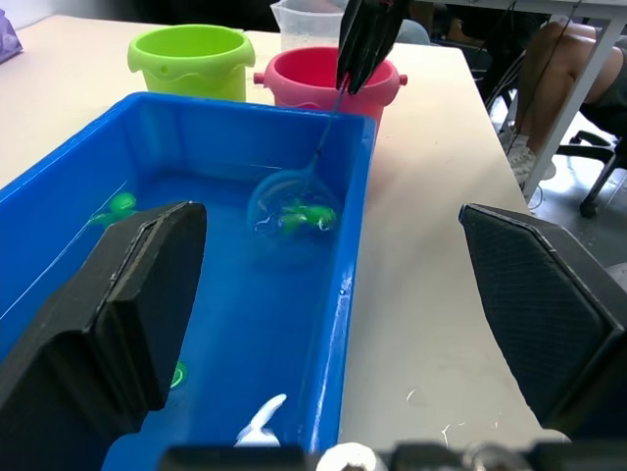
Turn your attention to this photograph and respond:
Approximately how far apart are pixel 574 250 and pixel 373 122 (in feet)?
0.705

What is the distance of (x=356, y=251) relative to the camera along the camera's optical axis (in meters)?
0.188

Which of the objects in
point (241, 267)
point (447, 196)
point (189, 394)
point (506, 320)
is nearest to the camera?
point (506, 320)

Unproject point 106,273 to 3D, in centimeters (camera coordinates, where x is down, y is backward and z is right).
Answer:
(0.6, -6.1, -3.3)

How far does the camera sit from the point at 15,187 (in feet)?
0.698

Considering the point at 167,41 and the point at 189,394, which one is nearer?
the point at 189,394

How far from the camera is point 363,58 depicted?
262 millimetres

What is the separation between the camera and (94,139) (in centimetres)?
26.3

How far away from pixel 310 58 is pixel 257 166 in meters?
0.133

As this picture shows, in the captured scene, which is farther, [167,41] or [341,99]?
[167,41]

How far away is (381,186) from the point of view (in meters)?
0.353

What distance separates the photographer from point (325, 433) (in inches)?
4.93

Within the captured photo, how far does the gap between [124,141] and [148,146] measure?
2.3 cm

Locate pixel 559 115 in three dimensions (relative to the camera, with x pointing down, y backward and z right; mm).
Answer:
(-370, -1168, 763)

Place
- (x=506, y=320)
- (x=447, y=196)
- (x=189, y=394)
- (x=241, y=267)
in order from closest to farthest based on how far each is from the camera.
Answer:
1. (x=506, y=320)
2. (x=189, y=394)
3. (x=241, y=267)
4. (x=447, y=196)

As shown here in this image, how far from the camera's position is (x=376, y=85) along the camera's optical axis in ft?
0.942

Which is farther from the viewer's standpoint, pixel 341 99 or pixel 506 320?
pixel 341 99

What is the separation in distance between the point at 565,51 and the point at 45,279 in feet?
4.488

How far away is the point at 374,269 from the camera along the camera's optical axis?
270 millimetres

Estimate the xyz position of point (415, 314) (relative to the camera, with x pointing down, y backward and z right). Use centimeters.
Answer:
(5.0, -24.4, 6.6)

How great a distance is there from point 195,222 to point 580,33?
1.401m

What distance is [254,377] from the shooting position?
202mm

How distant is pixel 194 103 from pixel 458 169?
256 millimetres
